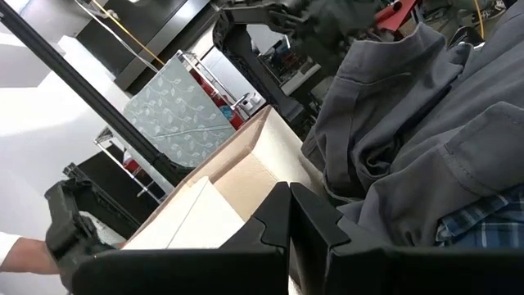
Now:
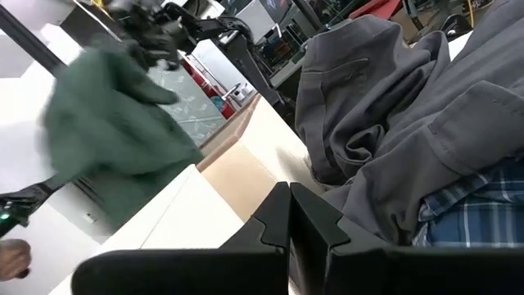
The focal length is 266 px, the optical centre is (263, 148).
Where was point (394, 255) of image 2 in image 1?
on the gripper
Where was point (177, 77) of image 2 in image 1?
[187, 87]
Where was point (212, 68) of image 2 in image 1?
[221, 78]
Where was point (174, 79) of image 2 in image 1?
[184, 89]
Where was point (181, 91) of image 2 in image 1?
[190, 100]
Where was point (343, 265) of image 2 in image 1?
on the gripper
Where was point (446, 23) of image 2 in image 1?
[456, 34]
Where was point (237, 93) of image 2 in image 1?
[245, 102]
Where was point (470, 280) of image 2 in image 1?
on the gripper
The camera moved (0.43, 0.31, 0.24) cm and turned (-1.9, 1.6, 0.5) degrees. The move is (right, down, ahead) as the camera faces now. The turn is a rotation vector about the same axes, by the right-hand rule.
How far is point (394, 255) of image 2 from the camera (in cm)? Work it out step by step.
Same point in image 1: it moves with the camera, so can't triangulate
Estimated depth: about 3.6 cm
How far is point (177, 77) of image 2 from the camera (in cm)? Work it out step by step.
Same point in image 1: (187, 87)
Lens distortion: small
Corrected for the turn = (187, 87) rotated by (1.9, -1.6, -0.5) degrees = (178, 78)
Shift in x = 178 - 177 = 1 px, too small to triangulate
Estimated depth: about 255.5 cm
